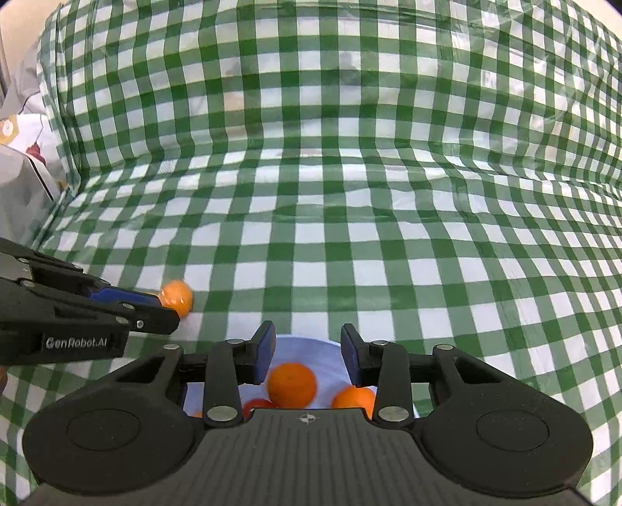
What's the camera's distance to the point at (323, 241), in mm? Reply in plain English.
The distance between the lens and the point at (323, 241) is 324 mm.
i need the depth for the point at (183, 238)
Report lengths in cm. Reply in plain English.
Seen from the camera, the point at (183, 238) lies at a depth of 33.3 cm.
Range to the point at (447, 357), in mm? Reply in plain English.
The point at (447, 357) appears at a camera distance of 82 mm.
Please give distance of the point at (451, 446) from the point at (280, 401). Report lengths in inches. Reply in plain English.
In the real scene, the point at (451, 446) and the point at (280, 401) are separated by 6.8 in, point to point.
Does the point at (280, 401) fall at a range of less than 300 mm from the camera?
yes
